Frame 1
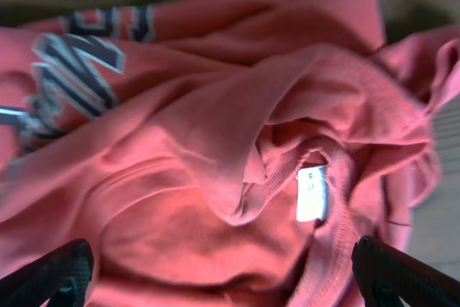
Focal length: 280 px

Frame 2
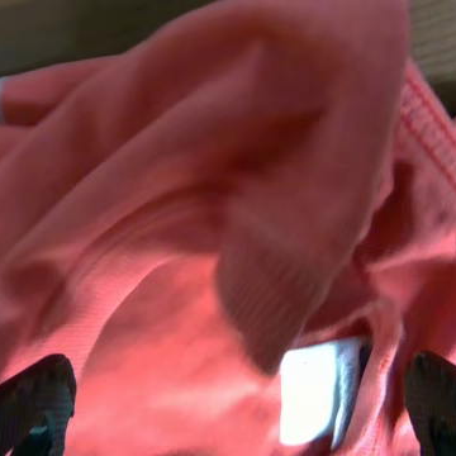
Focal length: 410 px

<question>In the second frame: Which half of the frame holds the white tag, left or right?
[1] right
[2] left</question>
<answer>1</answer>
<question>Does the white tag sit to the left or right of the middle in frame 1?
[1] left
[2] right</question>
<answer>2</answer>
